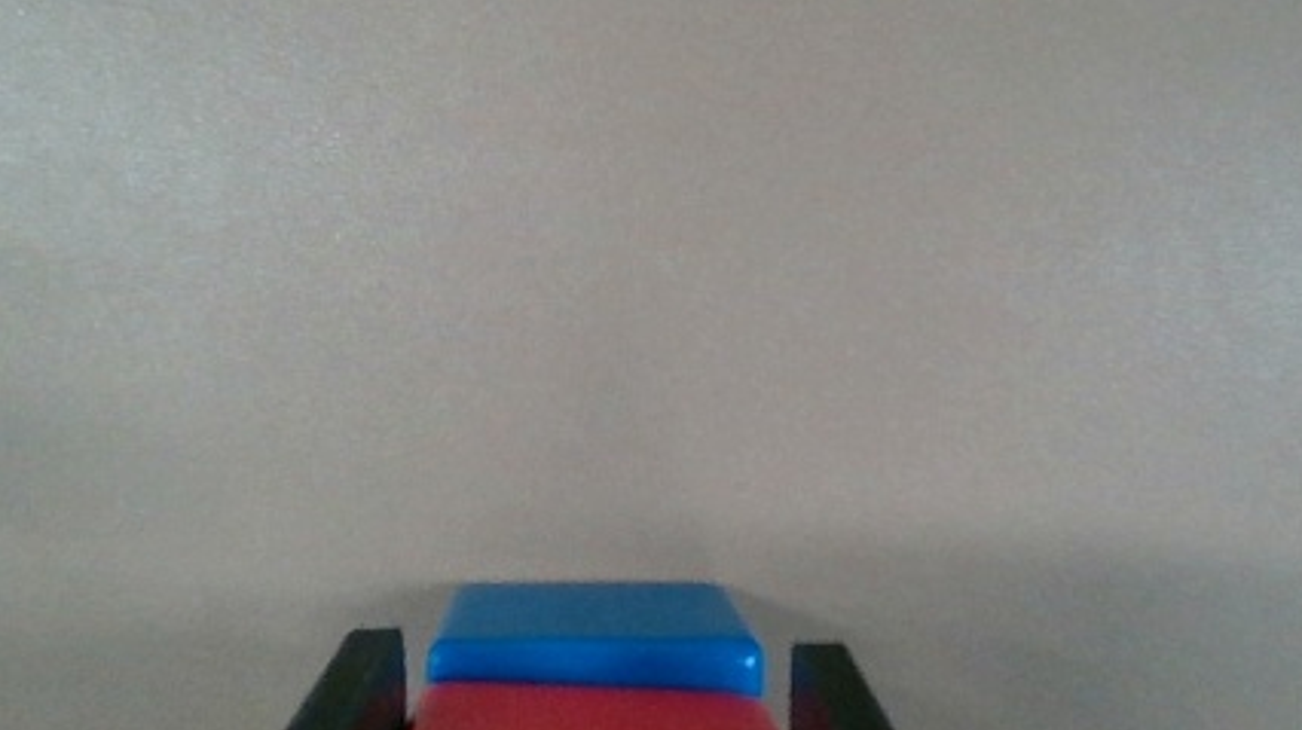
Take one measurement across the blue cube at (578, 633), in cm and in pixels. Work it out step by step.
Physical span ~ 4.9 cm
Opposite edges: (440, 627), (757, 642)
Apparent span = sqrt((757 - 440)**2 + (642 - 627)**2) = 317 px
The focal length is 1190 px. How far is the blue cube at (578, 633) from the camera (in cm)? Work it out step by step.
Depth = focal length * physical span / apparent span = 1190 * 4.9 / 317 = 18.4 cm
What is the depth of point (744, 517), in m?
0.223
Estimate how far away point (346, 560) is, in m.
0.216
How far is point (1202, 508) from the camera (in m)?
0.231
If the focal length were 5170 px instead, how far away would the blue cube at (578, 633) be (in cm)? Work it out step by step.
Depth = focal length * physical span / apparent span = 5170 * 4.9 / 317 = 79.9 cm
